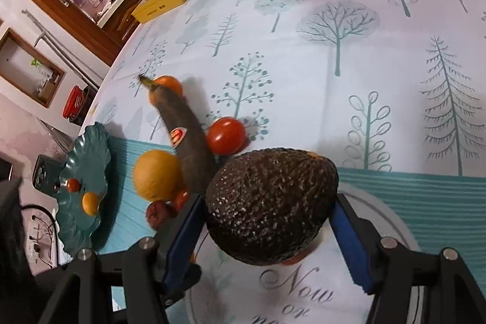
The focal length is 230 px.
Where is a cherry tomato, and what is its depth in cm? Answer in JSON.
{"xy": [227, 133], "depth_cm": 19.5}
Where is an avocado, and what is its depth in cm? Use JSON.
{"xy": [269, 200], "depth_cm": 9.9}
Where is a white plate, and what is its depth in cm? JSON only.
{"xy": [304, 312], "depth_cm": 13.2}
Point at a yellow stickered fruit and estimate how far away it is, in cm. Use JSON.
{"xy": [156, 172], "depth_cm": 18.7}
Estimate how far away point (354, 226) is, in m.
0.086
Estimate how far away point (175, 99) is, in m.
0.227
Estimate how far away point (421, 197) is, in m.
0.135
